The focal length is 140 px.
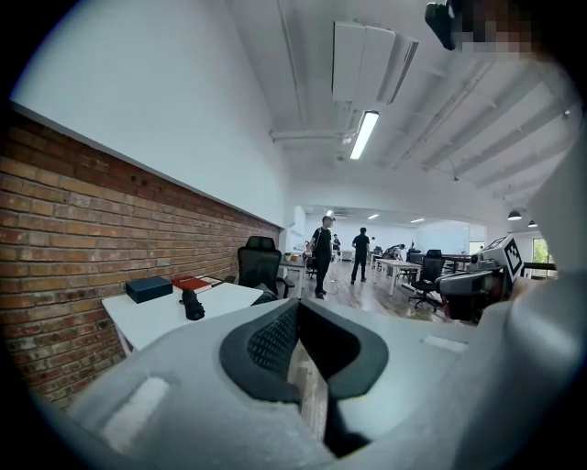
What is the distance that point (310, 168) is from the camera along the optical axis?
3493mm

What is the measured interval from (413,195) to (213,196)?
4670 millimetres

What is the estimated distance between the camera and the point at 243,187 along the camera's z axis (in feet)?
4.687

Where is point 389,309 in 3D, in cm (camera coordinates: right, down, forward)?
(175.0, 140.9, 207.7)

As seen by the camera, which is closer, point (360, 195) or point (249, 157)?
point (249, 157)

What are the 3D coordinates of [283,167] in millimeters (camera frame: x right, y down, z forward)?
(-239, -1478, 2909)

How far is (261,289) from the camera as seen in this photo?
4.633 ft

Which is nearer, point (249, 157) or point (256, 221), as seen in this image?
point (249, 157)

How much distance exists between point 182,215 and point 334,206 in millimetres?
3218

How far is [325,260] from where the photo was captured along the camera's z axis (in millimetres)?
2884

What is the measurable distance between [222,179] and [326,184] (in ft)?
9.502

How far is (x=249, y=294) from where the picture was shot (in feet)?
2.872

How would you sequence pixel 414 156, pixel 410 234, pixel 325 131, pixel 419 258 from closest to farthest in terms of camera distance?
1. pixel 325 131
2. pixel 414 156
3. pixel 419 258
4. pixel 410 234

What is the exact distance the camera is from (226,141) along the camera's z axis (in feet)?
3.311

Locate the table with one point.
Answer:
(160, 312)

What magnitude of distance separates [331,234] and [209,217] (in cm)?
240.0

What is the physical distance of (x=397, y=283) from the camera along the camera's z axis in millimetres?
3692

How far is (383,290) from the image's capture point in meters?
3.117
